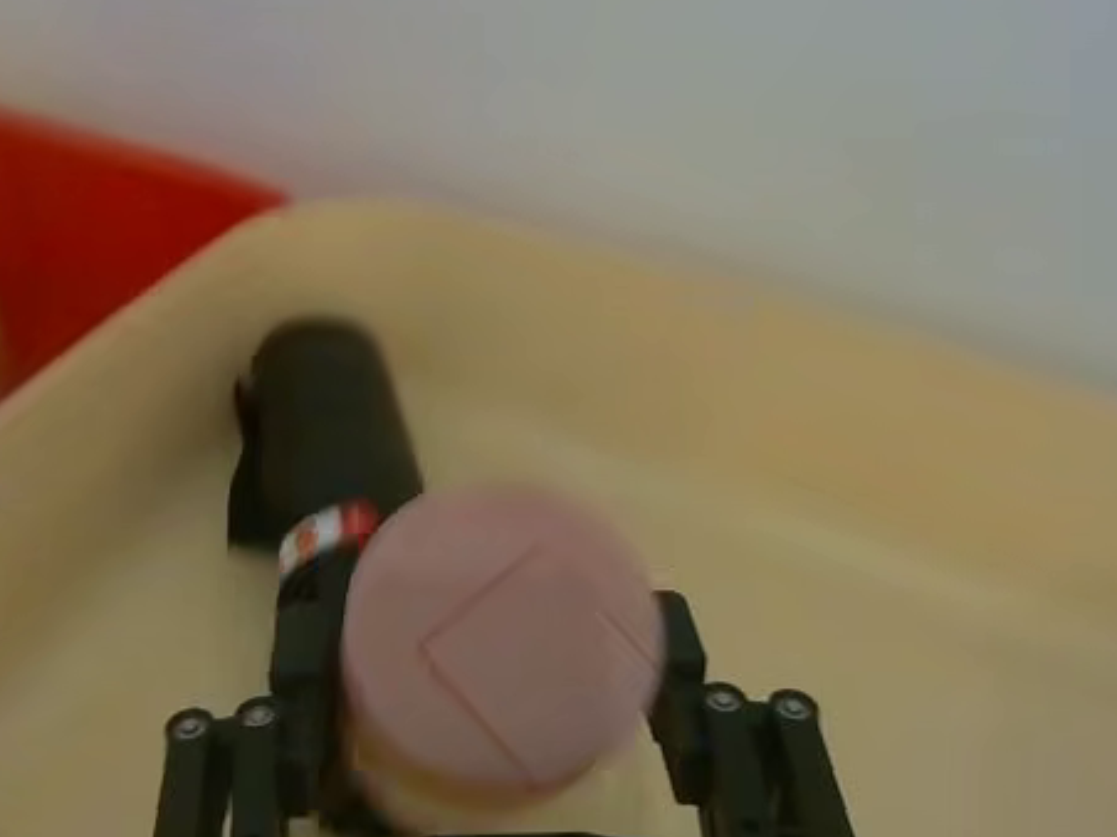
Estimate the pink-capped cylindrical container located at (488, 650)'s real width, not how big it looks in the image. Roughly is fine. 0.05 m
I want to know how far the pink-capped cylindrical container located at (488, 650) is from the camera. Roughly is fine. 0.15 m
